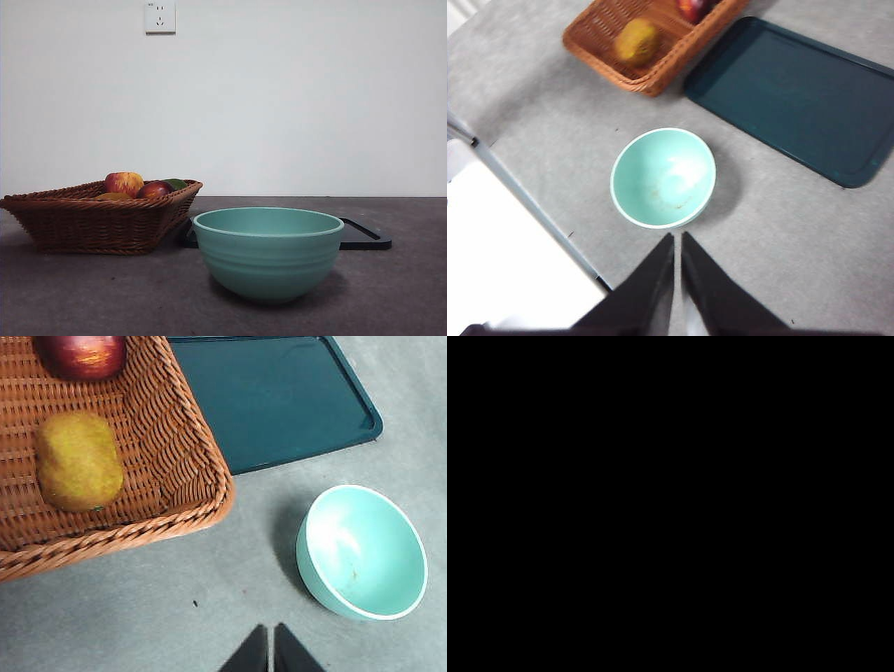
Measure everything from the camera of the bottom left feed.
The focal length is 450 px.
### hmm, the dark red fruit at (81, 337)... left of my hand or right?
left

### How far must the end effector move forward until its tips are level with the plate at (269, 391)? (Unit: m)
Around 0.398 m to go.

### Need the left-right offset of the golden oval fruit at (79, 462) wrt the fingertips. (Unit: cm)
Around 12.4 cm left.

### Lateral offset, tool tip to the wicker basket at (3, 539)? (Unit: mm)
Maybe 178 mm left.

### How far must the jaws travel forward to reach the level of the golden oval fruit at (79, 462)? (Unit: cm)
Around 18.6 cm forward.

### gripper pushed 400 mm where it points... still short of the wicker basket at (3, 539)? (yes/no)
No

